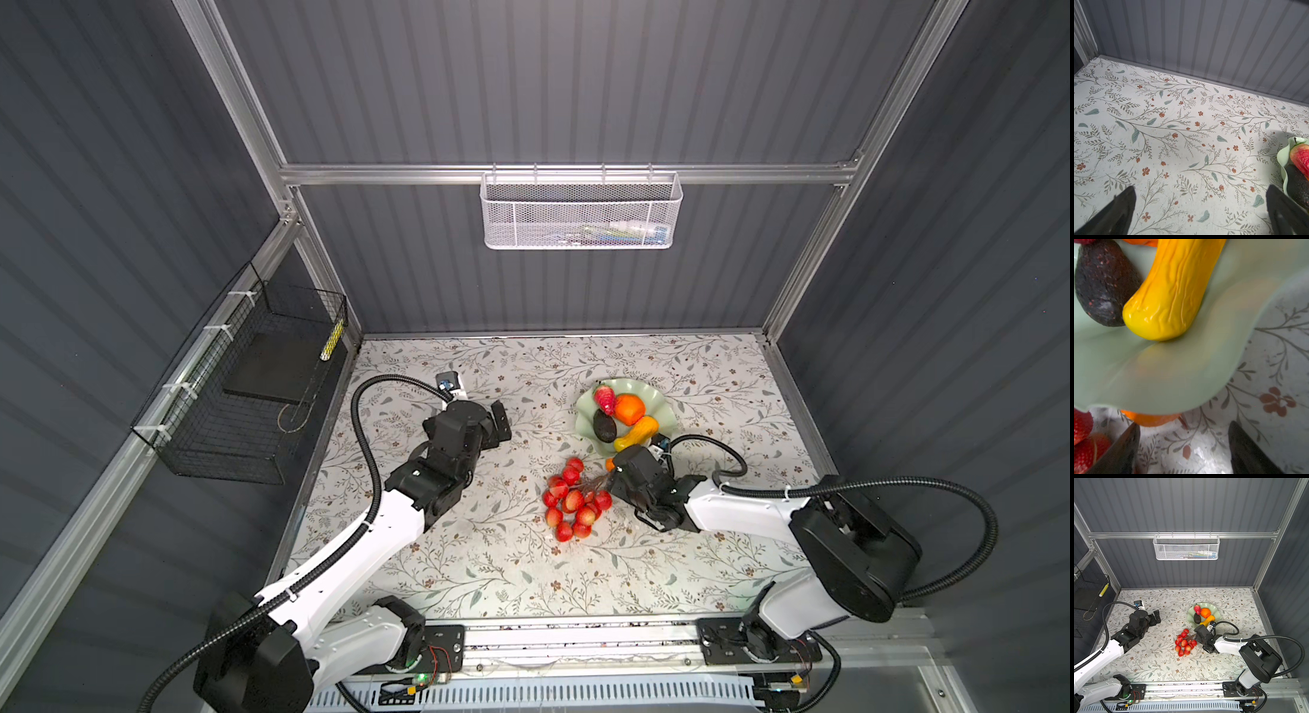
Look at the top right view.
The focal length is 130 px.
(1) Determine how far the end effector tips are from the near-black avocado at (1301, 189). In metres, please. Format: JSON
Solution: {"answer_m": 0.31}
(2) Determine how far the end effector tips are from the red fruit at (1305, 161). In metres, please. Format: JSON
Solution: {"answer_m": 0.31}
